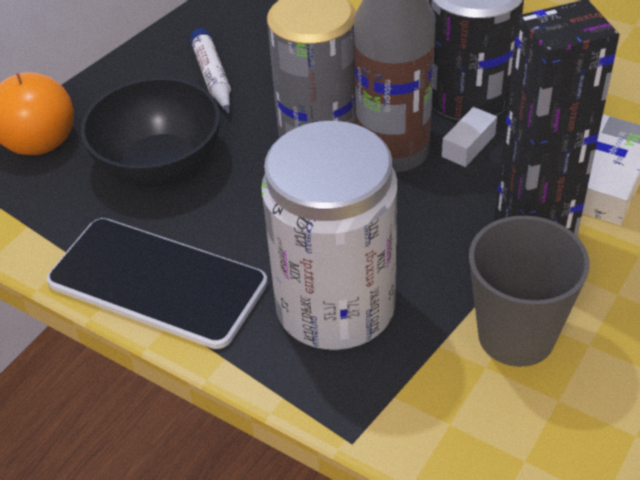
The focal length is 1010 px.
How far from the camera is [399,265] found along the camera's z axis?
0.733 meters

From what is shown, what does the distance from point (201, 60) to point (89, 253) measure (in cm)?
23.0

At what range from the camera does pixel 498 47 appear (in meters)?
0.782

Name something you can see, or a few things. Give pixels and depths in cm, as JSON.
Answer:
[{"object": "can", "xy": [312, 62], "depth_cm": 73.8}, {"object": "box", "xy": [555, 112], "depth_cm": 61.8}]

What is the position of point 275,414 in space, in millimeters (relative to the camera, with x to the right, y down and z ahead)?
(-29, 113, 651)

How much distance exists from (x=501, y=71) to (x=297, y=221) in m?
0.286

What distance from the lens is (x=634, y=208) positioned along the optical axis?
76.2cm

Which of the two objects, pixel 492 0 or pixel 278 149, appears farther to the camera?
pixel 492 0

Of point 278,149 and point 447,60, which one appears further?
point 447,60

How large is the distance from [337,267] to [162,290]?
0.522 ft

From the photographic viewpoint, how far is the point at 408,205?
0.775 m

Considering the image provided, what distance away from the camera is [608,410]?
2.107ft

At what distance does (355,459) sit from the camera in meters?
0.626

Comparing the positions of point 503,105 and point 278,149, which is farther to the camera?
point 503,105

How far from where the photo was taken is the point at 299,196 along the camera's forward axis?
58.8cm

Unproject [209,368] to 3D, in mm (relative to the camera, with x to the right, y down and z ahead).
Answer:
(-74, 86, 678)

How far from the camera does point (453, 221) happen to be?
0.761 m

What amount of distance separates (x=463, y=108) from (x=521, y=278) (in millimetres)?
196
